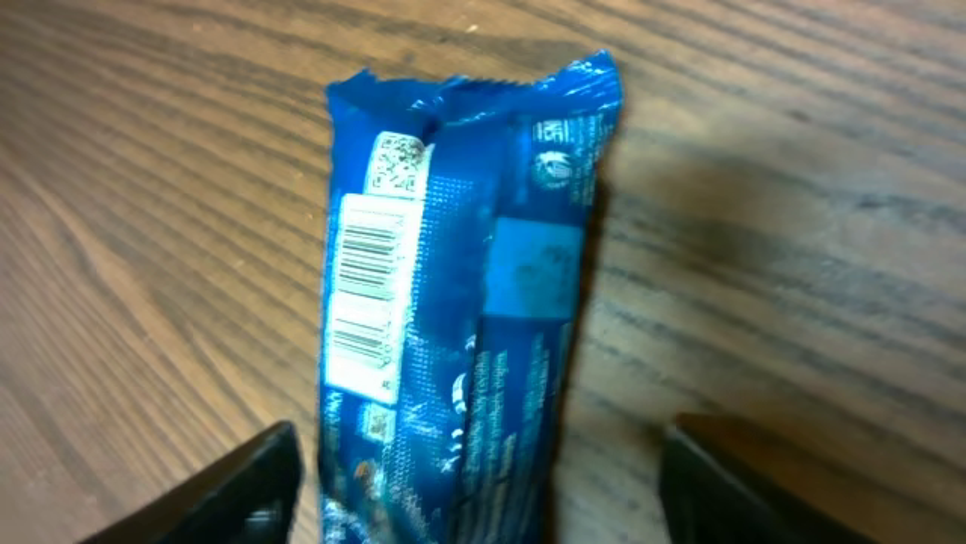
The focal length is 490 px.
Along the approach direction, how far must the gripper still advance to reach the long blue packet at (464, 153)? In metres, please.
~0.012 metres
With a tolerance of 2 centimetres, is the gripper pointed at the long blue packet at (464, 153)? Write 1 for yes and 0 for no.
0
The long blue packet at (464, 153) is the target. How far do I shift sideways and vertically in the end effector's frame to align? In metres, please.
0.002 metres to the left / 0.054 metres up
